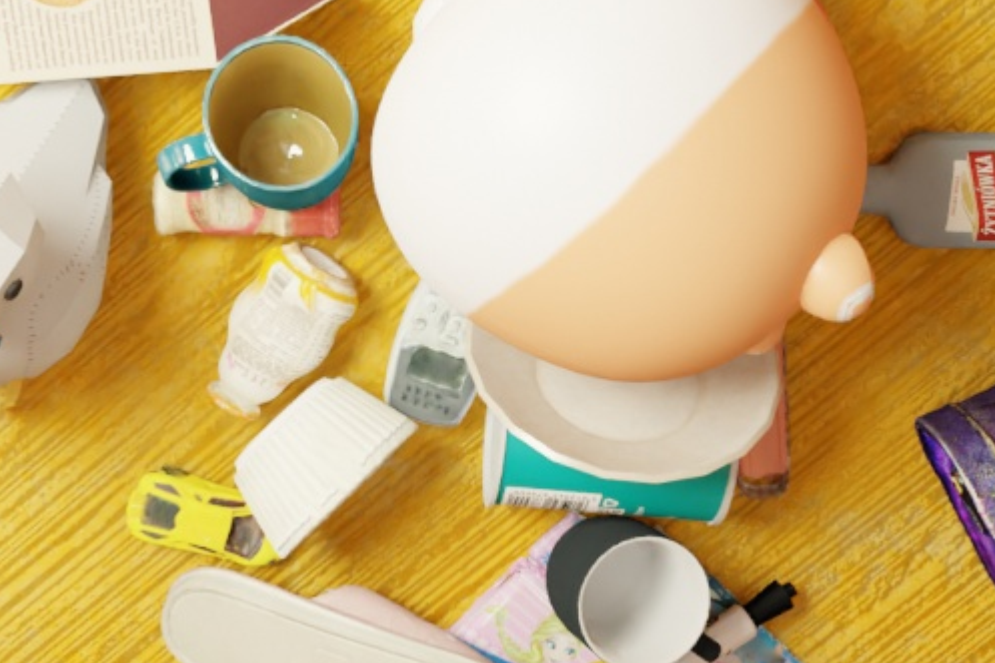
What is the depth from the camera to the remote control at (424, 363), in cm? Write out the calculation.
Edge pixels: (423, 283), (423, 423)
Actual size across the line of sight ≈ 8.7 cm
Size in pixels = 423 - 283 = 140 px
Focal length ≈ 1840 px
Distance = focal length · actual size / size in pixels = 1840 · 8.7 / 140 = 114.3 cm
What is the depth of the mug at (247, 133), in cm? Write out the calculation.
Edge pixels: (160, 152), (357, 152)
Actual size across the line of sight ≈ 10.9 cm
Size in pixels = 357 - 160 = 197 px
Distance = focal length · actual size / size in pixels = 1840 · 10.9 / 197 = 101.8 cm
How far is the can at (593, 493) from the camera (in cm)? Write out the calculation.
Edge pixels: (482, 456), (735, 482)
Actual size across the line of sight ≈ 15.7 cm
Size in pixels = √((735 - 482)² + (482 - 456)²) = 254 px
Distance = focal length · actual size / size in pixels = 1840 · 15.7 / 254 = 113.7 cm
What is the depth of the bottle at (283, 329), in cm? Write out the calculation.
Edge pixels: (328, 254), (228, 410)
Actual size across the line of sight ≈ 11.2 cm
Size in pixels = √((328 - 228)² + (410 - 254)²) = 185 px
Distance = focal length · actual size / size in pixels = 1840 · 11.2 / 185 = 111.4 cm
